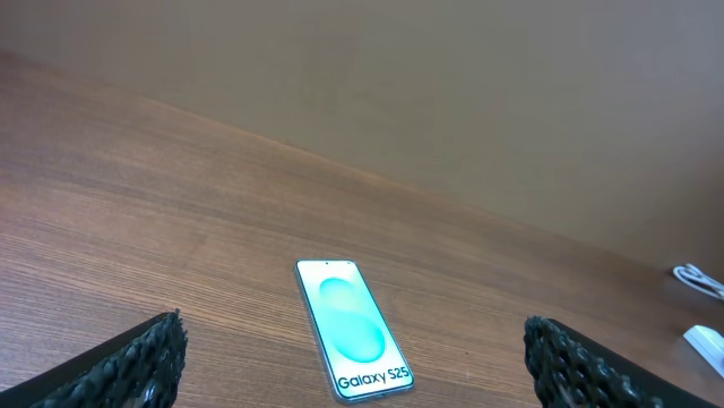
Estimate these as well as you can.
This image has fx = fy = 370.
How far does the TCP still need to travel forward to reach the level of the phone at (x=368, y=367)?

About 134 millimeters

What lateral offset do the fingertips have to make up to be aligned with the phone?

5 millimeters right

